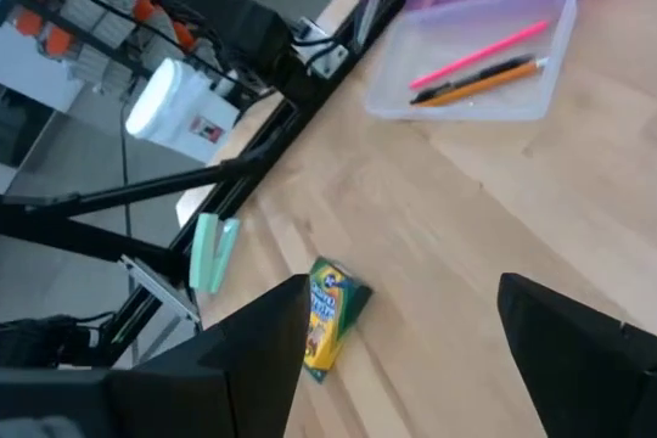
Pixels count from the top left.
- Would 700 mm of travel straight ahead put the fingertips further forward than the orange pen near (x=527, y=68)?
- Yes.
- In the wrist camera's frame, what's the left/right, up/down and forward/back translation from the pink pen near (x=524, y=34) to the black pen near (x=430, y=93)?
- Left by 89 mm, down by 44 mm and forward by 51 mm.
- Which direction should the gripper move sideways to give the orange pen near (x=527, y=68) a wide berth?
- Left.
